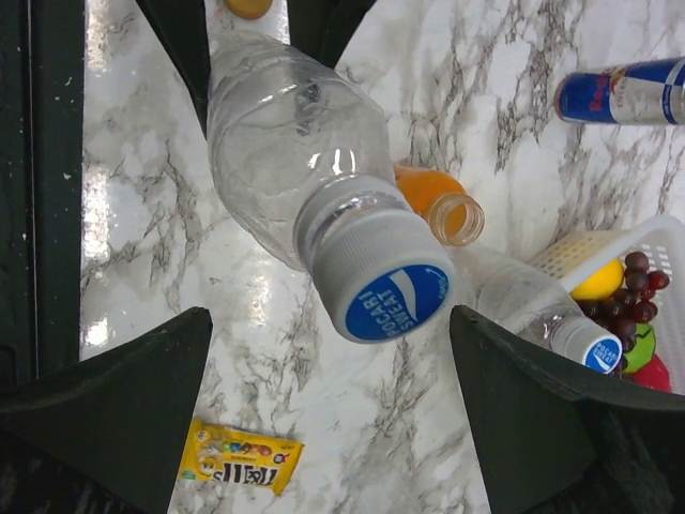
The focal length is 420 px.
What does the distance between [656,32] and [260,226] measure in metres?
0.530

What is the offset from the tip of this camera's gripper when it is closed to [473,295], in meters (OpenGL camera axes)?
(0.109, -0.009, -0.187)

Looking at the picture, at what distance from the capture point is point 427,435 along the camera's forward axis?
20.51 inches

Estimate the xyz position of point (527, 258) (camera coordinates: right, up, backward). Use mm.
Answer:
(209, 1, -482)

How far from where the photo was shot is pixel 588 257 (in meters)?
0.375

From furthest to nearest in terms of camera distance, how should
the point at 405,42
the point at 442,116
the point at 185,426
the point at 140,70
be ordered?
the point at 442,116
the point at 405,42
the point at 140,70
the point at 185,426

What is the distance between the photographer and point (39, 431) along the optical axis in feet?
0.218

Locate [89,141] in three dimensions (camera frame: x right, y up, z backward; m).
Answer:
(-0.199, 0.091, -0.324)

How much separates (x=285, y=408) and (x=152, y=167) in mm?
274

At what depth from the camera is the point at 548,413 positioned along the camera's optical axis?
0.076 metres

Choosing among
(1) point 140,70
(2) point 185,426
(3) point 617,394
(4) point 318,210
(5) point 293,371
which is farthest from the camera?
(5) point 293,371

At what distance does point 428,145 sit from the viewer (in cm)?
40.5

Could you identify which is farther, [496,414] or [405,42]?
[405,42]

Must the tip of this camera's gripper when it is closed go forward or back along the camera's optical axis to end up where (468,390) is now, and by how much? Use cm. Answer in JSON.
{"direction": "back", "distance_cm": 2.2}

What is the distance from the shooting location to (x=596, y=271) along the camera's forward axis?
1.230 feet

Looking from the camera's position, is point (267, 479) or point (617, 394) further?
point (267, 479)

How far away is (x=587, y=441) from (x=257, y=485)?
1.464 feet

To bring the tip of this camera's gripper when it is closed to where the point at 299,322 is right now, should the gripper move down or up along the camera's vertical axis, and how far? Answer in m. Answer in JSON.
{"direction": "down", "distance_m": 0.044}

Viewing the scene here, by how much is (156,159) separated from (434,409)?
409mm

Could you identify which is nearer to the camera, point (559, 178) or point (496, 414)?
point (496, 414)

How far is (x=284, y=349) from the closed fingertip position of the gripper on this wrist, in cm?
29.2

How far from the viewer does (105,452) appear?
84 mm

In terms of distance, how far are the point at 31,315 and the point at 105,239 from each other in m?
0.093

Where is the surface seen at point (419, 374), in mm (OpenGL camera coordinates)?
(86, -133, -488)

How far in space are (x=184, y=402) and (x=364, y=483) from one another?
460 mm

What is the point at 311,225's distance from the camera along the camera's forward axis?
9.8 centimetres

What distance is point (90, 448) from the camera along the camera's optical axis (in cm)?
8.0
